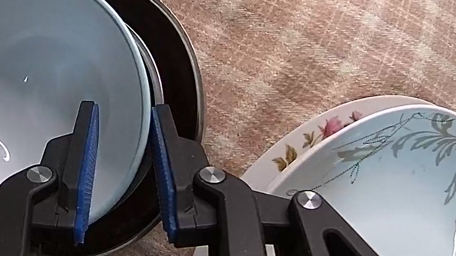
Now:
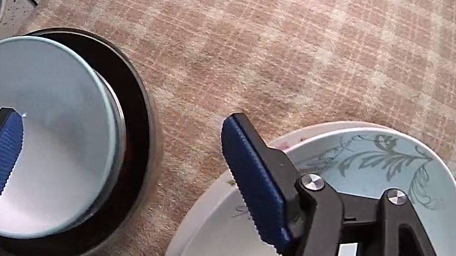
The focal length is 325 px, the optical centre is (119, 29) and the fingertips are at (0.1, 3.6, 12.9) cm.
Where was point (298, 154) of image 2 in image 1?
[361, 129]
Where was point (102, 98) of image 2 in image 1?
[134, 58]
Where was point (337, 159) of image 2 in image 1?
[393, 138]
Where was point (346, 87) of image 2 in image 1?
[392, 57]
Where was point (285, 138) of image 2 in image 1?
[335, 112]
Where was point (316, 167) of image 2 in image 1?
[371, 146]
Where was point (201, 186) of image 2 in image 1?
[238, 162]
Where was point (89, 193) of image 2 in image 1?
[121, 175]
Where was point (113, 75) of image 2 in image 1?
[149, 29]
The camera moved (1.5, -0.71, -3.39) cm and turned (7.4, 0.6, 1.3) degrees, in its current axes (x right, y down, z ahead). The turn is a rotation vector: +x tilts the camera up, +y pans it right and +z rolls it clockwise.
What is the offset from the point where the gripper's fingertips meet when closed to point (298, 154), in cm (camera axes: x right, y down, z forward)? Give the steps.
In image 1: (361, 129)
Lens distortion: too large to triangulate
Depth by eye ≈ 13.8 cm
Right of the camera ≈ 9.1 cm
Down from the camera ≈ 6.3 cm
From the fingertips = (right, down, depth) − fingertips = (9.1, 6.3, 13.8) − (0.1, 3.6, 12.9) = (9.0, 2.7, 0.9) cm
Between the fingers? no
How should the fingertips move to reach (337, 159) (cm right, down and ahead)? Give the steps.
In image 1: (393, 138)
Lens distortion: too large to triangulate
Depth by eye ≈ 13.7 cm
Right of the camera ≈ 11.9 cm
Down from the camera ≈ 7.1 cm
From the fingertips = (right, down, depth) − fingertips = (11.9, 7.1, 13.7) − (0.1, 3.6, 12.9) = (11.8, 3.5, 0.8) cm
Between the fingers? no
